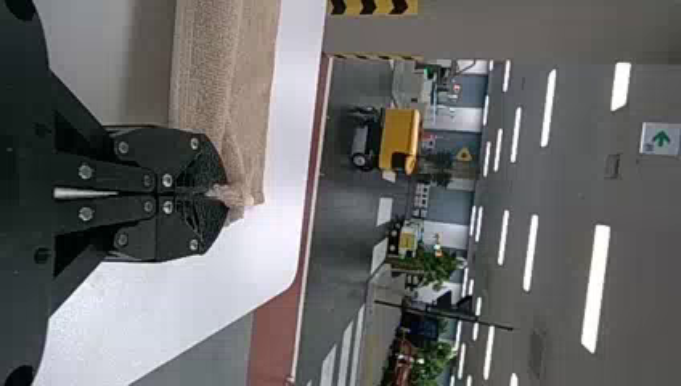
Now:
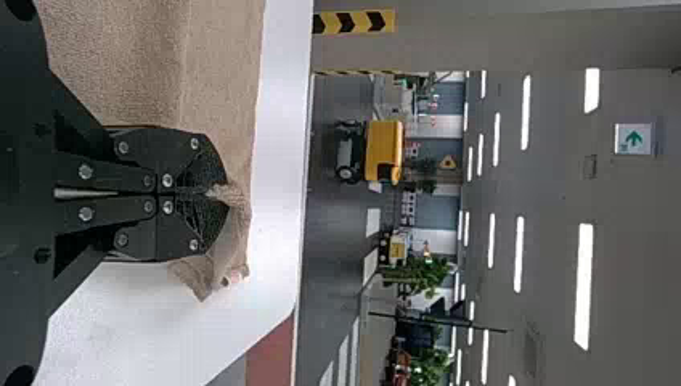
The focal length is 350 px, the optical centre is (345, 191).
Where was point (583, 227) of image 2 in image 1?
[599, 228]
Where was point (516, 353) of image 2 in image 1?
[520, 351]
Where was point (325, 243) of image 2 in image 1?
[335, 230]
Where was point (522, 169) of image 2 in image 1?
[541, 166]
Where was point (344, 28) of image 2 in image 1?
[365, 9]
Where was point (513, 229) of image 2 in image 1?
[526, 227]
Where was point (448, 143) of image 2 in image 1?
[467, 137]
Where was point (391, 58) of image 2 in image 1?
[411, 44]
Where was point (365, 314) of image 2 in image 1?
[371, 302]
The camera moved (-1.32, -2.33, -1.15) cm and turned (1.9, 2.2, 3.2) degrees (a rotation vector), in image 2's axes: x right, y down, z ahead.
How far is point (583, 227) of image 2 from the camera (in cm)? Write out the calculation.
Match in image 1: (599, 228)
Lens distortion: small
Corrected for the turn = (599, 228) rotated by (-1.9, -2.2, -3.2) degrees = (582, 225)
Shift in y = 225 - 227 = -2 px, too small to triangulate
Estimated depth ≈ 357.7 cm
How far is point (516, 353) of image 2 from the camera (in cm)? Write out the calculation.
Match in image 1: (520, 351)
Lens distortion: small
Corrected for the turn = (520, 351) rotated by (-1.9, -2.2, -3.2) degrees = (515, 352)
Shift in x = 515 - 516 = -1 px, too small to triangulate
Estimated depth ≈ 575.0 cm
